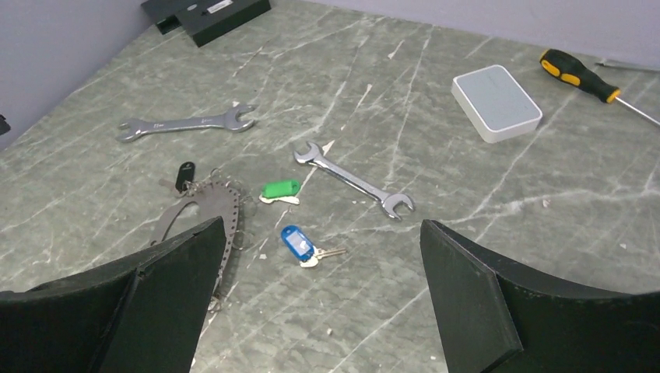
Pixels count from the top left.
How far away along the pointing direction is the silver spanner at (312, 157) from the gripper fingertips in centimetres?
About 22.8 cm
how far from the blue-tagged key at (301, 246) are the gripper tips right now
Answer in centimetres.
About 23.5 cm
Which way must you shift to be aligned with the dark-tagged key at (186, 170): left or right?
Left
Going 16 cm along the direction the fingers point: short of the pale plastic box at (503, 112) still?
Yep
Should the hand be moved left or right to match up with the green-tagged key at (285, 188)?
Left
